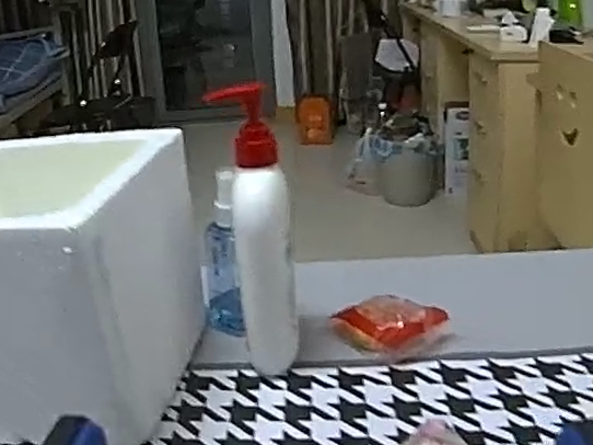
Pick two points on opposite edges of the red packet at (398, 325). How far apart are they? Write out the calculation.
True span ≈ 8.6 cm
Edge pixels: (331, 321), (446, 329)
Apparent span = sqrt((446 - 331)^2 + (329 - 321)^2) = 115 px
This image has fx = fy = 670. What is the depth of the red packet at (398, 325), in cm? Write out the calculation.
Distance from the camera = focal length * true span / apparent span = 670 * 8.6 / 115 = 50.1 cm
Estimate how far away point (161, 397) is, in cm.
42.5
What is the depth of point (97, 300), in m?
0.343
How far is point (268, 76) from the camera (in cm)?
401.5
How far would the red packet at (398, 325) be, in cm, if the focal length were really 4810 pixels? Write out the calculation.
Distance from the camera = focal length * true span / apparent span = 4810 * 8.6 / 115 = 359.7 cm
